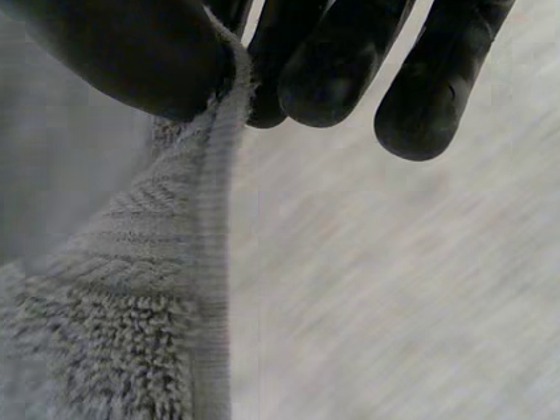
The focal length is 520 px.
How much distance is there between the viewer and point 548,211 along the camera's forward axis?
0.546 meters

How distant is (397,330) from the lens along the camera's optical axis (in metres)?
0.582

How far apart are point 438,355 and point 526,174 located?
211 millimetres

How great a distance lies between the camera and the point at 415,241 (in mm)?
582

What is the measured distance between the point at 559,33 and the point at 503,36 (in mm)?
54

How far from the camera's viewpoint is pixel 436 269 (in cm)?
57.4

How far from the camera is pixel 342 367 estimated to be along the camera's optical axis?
0.596 metres

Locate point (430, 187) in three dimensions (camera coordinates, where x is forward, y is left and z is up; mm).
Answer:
(581, -165, 25)

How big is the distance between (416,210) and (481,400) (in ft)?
0.664

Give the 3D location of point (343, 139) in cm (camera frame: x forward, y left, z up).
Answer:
(61.3, -7.4, 8.3)

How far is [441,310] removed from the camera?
1.870 ft

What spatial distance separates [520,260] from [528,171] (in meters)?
0.092

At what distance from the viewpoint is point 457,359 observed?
1.846 ft

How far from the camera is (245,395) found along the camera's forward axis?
627 millimetres

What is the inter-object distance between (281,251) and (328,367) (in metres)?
0.140

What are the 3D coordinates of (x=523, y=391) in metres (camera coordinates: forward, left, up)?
(0.543, -0.241, -0.179)

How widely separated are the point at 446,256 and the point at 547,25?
0.887 feet

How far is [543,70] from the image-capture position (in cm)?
55.5
